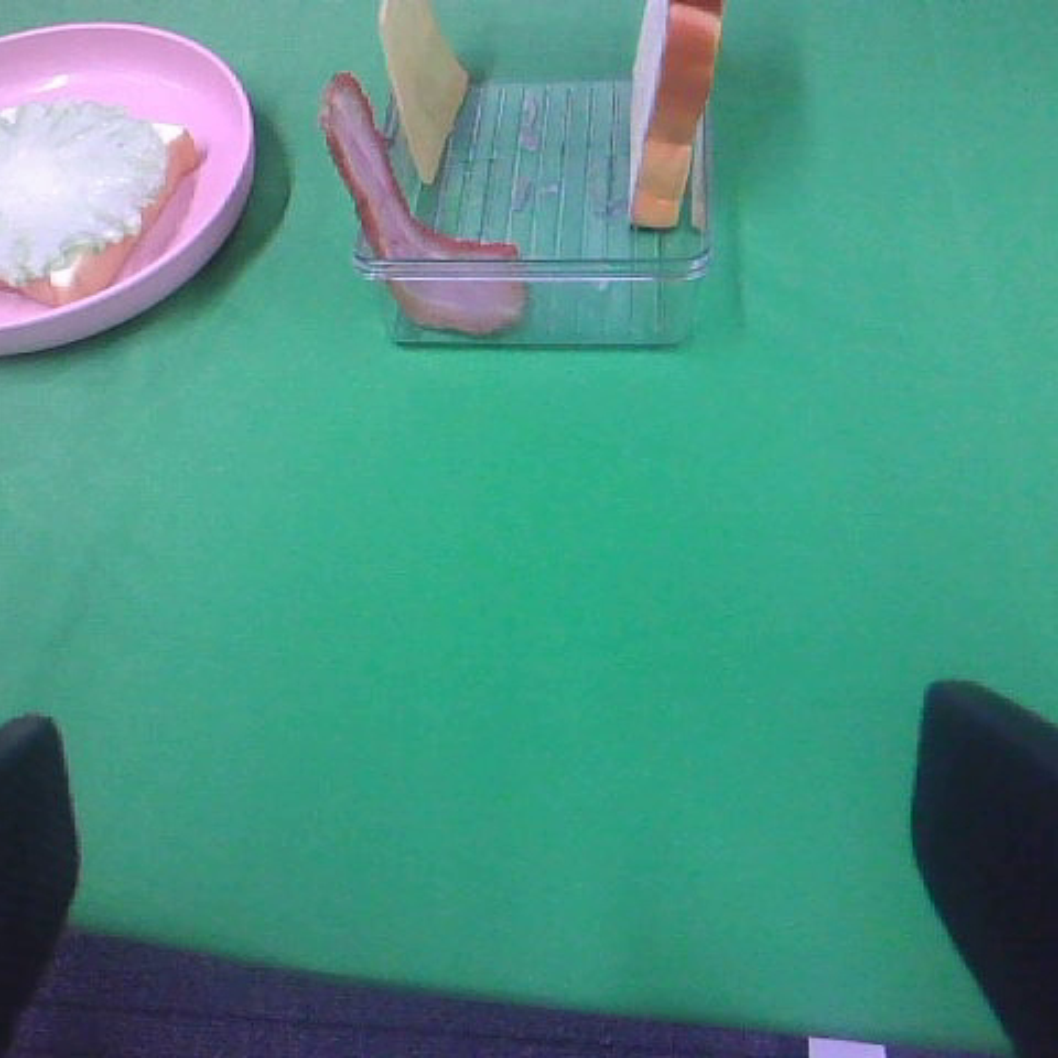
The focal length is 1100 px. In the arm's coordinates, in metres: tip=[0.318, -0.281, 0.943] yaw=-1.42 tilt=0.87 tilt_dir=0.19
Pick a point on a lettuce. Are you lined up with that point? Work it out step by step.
Lettuce: at (36, 181)
Where the gripper would land if lowered straight down: (499, 978)
Gap right in the picture ≈ -0.196 m
Gap up in the picture ≈ 0.324 m
Picture right, in the arm's axes = (cos(yaw), sin(yaw)) = (cos(-1.42), sin(-1.42)) = (0.150, -0.989)
Picture up, in the arm's axes = (-sin(yaw), cos(yaw)) = (0.989, 0.150)
Move = gap right × picture right + gap up × picture up = -0.196 × (0.150, -0.989) + 0.324 × (0.989, 0.150) = (0.291, 0.242) m
New position = tip + move = (0.318, -0.281) + (0.291, 0.242) = (0.609, -0.039) m
Distance to move = √(0.291² + 0.242²) = 0.378 m
Lined up (within 0.02 m)? 0.378 ≥ 0.02, so no
